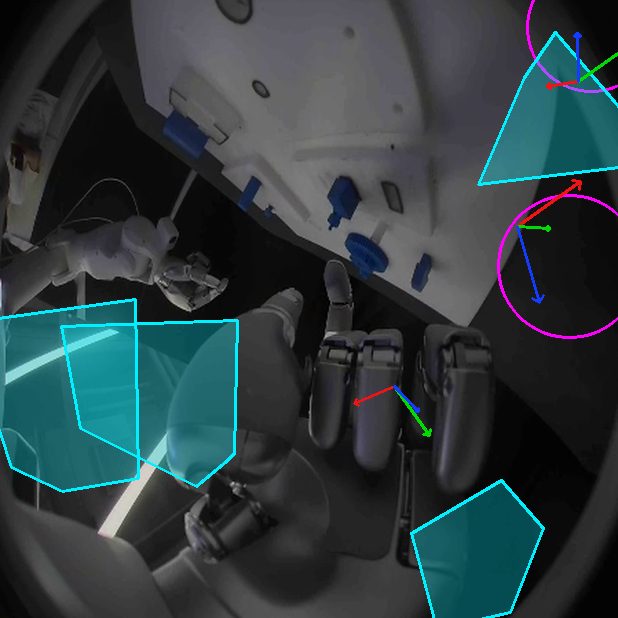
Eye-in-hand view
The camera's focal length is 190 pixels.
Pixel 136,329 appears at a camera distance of 77 cm.
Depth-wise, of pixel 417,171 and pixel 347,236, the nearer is pixel 417,171.
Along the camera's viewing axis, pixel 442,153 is 6 cm out.
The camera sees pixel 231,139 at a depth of 18 cm.
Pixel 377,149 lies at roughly 9 cm from the camera.
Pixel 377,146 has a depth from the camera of 9 cm.
